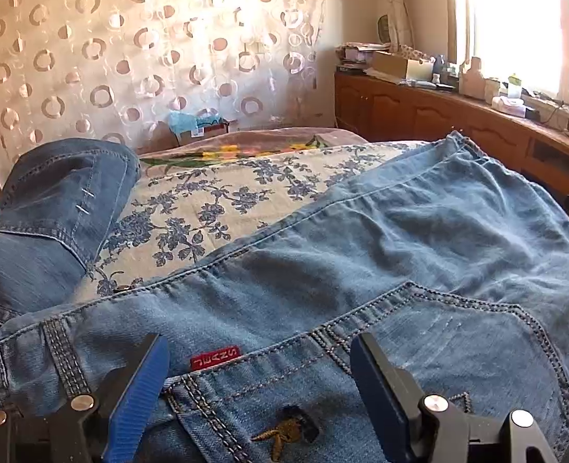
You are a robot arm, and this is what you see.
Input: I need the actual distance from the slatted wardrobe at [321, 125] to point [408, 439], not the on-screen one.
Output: I can't answer that: there isn't a slatted wardrobe in the photo.
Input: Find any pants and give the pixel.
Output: [372, 274]
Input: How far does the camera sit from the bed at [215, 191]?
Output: Approximately 13 inches
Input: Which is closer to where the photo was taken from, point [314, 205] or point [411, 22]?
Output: Point [314, 205]
